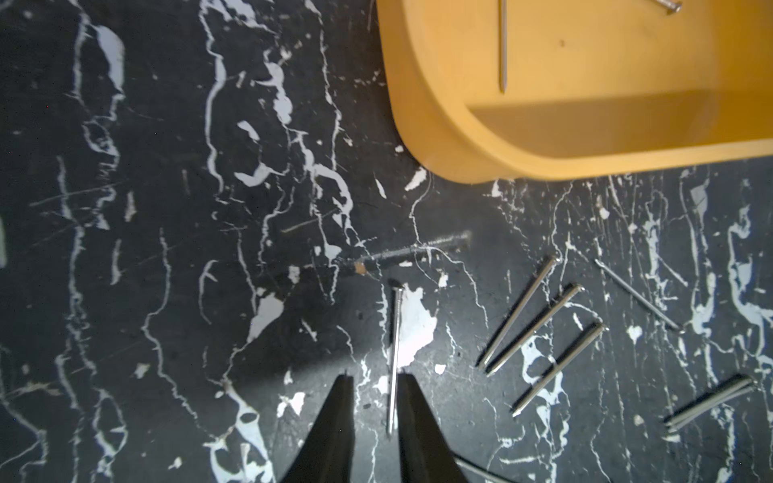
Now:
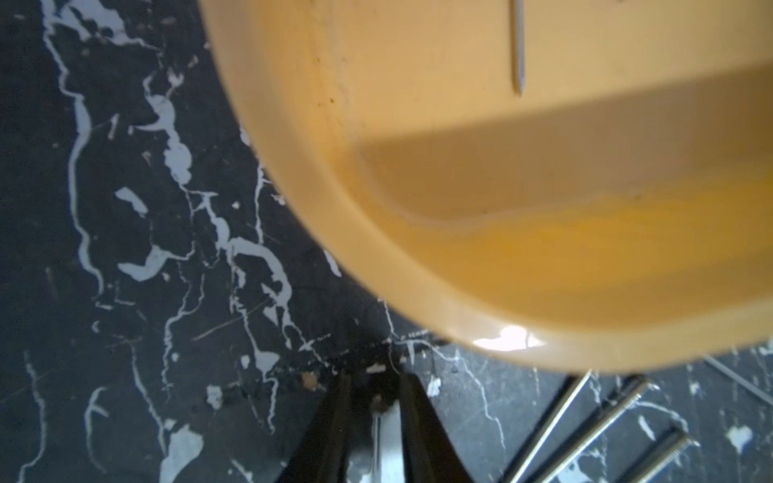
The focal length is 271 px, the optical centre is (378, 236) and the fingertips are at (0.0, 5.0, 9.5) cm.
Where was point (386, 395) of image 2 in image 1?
[412, 283]
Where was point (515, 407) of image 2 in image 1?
[496, 301]
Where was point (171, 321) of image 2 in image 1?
[268, 217]
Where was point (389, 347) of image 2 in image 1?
[415, 250]
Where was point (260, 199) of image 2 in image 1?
[336, 140]
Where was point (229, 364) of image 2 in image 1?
[306, 252]
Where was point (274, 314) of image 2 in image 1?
[340, 219]
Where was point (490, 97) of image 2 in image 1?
[486, 92]
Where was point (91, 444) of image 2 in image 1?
[201, 301]
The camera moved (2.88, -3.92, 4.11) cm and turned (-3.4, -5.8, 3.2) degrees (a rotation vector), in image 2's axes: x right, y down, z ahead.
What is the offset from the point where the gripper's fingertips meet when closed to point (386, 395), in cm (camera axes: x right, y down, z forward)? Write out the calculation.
Match in image 1: (412, 283)
Lens distortion: small
Without the rotation = (412, 283) rotated by (3.4, 5.8, -3.2) degrees = (442, 265)
Parallax in y = 265 - 395 = -130 px
Pixels from centre = 265 - 236 = 29 px
Depth = (focal length × move down - pixels from centre × move ahead) / parallax = (271 × (-3.92) - 29 × 4.11) / (-130) = (-1062.32 - 119.19) / (-130) = -1181.51 / (-130) = 9.1 cm
Right of the camera ≈ 0.3 cm
Down from the camera ≈ 5.0 cm
Offset = (right, down, depth) - fingertips = (0.3, 5.0, 9.1) - (0.0, 5.0, 9.5) = (0.3, 0.0, -0.4) cm
Between the fingers? yes
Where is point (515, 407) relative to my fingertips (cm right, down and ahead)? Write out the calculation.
Match in image 1: (496, 301)
Lens distortion: small
Without the rotation = (496, 301) rotated by (3.4, 5.8, -3.2) degrees = (532, 279)
Parallax in y = 279 - 407 = -128 px
Pixels from centre = 279 - 236 = 43 px
Depth = (focal length × move down - pixels from centre × move ahead) / parallax = (271 × (-3.92) - 43 × 4.11) / (-128) = (-1062.32 - 176.73) / (-128) = -1239.05 / (-128) = 9.7 cm
Right of the camera ≈ 4.9 cm
Down from the camera ≈ 5.8 cm
Offset = (right, down, depth) - fingertips = (4.9, 5.8, 9.7) - (0.0, 5.0, 9.5) = (4.9, 0.8, 0.2) cm
Between the fingers? maybe
